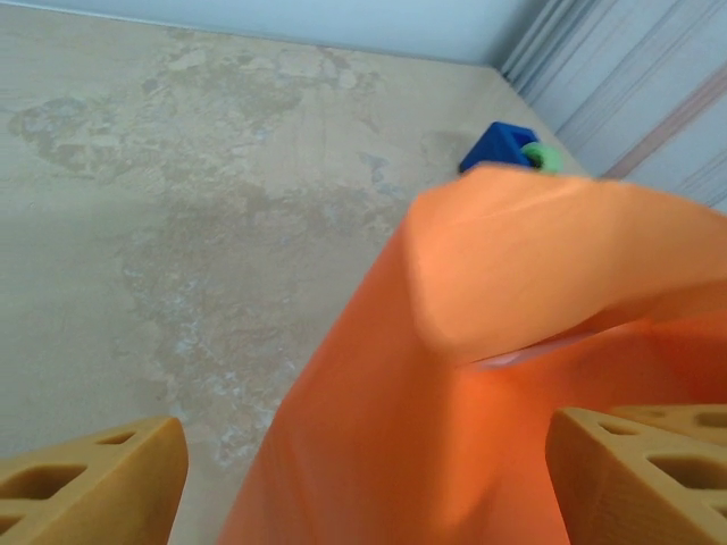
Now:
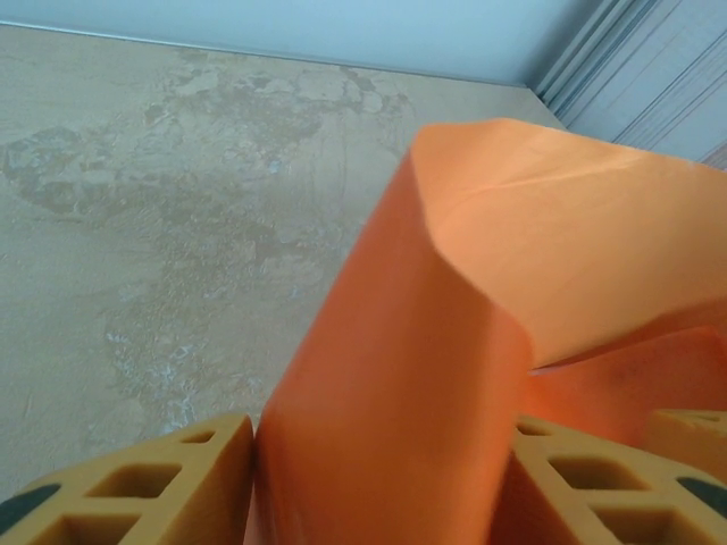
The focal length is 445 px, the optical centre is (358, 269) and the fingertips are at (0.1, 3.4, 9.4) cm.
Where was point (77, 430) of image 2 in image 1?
[107, 344]
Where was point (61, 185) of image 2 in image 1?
[74, 147]
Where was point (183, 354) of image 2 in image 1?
[190, 287]
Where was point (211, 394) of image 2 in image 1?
[216, 319]
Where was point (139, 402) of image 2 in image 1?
[155, 323]
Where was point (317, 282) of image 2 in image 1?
[302, 232]
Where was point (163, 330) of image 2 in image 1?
[171, 268]
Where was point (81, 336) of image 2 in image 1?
[102, 271]
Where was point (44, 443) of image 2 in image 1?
[82, 352]
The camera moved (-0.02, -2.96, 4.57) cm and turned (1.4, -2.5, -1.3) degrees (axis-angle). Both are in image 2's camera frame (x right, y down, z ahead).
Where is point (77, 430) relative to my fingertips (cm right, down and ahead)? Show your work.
Match in image 1: (107, 344)
Lens distortion: small
Without the rotation = (107, 344) rotated by (-1.4, 2.5, 1.3) degrees = (129, 348)
Parallax in y = 348 - 430 = -82 px
Pixels from centre = 348 - 269 = 79 px
Depth = (focal length · move down - pixels from centre · move ahead) / parallax = (445 · (-2.96) - 79 · 4.57) / (-82) = (-1317.2 - 361.03) / (-82) = -1678.23 / (-82) = 20.5 cm
Right of the camera ≈ -13.2 cm
Down from the camera ≈ 7.6 cm
From the fingertips = (right, down, depth) - fingertips = (-13.2, 7.6, 20.5) - (0.1, 3.4, 9.4) = (-13.3, 4.2, 11.1) cm
Between the fingers? no
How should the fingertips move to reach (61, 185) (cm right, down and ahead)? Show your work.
Match in image 1: (74, 147)
Lens distortion: small
Without the rotation = (74, 147) rotated by (-1.4, 2.5, 1.3) degrees = (105, 156)
Parallax in x = 105 - 61 = 44 px
Pixels from centre = 105 - 358 = -253 px
Depth = (focal length · move right - pixels from centre · move ahead) / parallax = (445 · (-0.02) - (-253) · 4.57) / 44 = (-8.9 - (-1156.21)) / 44 = 1147.31 / 44 = 26.1 cm
Right of the camera ≈ -17.7 cm
Down from the camera ≈ -5.0 cm
From the fingertips = (right, down, depth) - fingertips = (-17.7, -5.0, 26.1) - (0.1, 3.4, 9.4) = (-17.8, -8.4, 16.7) cm
Between the fingers? no
